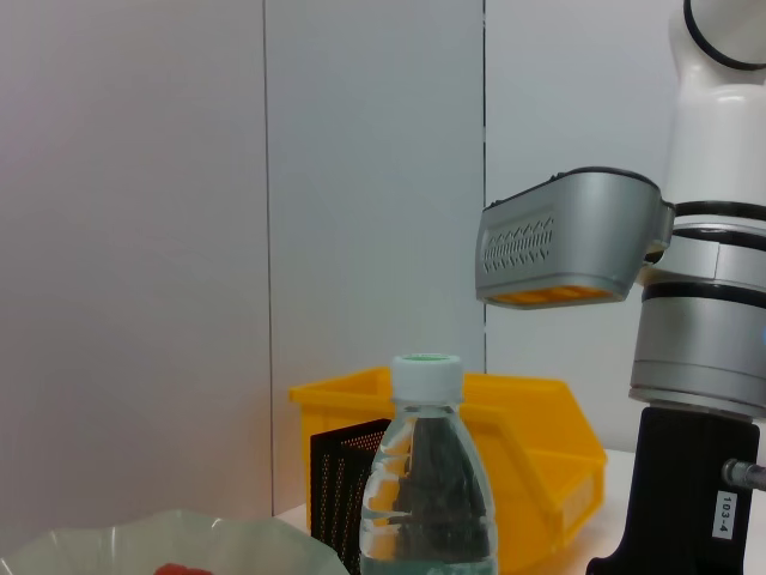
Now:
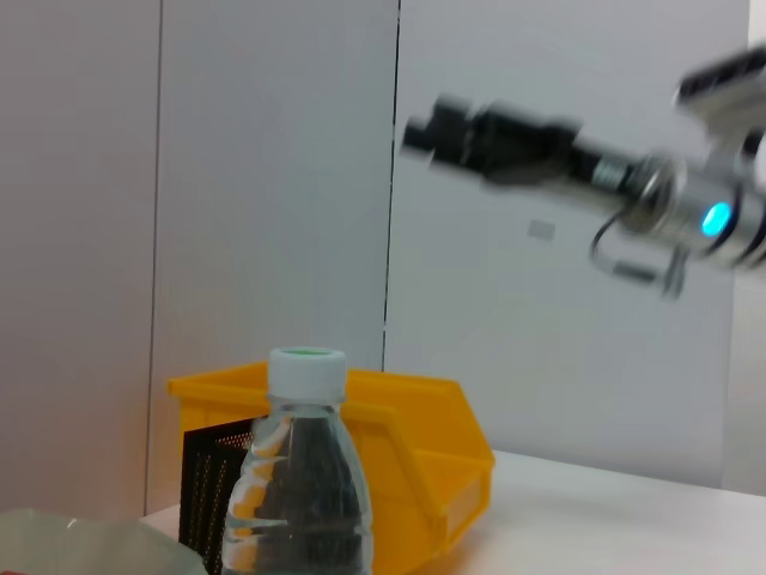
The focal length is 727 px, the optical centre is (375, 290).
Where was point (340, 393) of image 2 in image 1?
[458, 394]
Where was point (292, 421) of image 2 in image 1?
[415, 421]
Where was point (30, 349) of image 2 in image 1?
[168, 365]
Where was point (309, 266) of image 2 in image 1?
[409, 274]
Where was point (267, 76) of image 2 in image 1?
[361, 96]
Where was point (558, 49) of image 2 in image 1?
[648, 42]
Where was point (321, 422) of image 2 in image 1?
[442, 421]
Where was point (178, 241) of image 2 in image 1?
[289, 259]
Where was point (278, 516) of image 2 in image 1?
[409, 508]
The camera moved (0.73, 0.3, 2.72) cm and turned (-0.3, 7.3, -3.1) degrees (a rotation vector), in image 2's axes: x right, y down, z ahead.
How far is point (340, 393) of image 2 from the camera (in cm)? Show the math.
In image 1: (458, 394)
Lens distortion: small
Without the rotation = (458, 394) rotated by (0.3, -7.3, 3.1) degrees = (359, 391)
Disparity in x = 359 - 340 = 19 px
Pixels from centre = 359 - 375 = -16 px
Depth = (focal length * move right - pixels from centre * move ahead) / disparity = (727 * 0.73 - (-16) * 2.72) / 19 = (530.71 - (-43.52)) / 19 = 574.23 / 19 = 30.2 cm
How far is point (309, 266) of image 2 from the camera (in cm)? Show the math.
In image 1: (409, 274)
Lens distortion: small
Without the rotation = (409, 274) rotated by (0.3, -7.3, 3.1) degrees = (317, 270)
Disparity in x = 317 - 309 = 8 px, too small to triangulate
Depth: about 80.8 cm
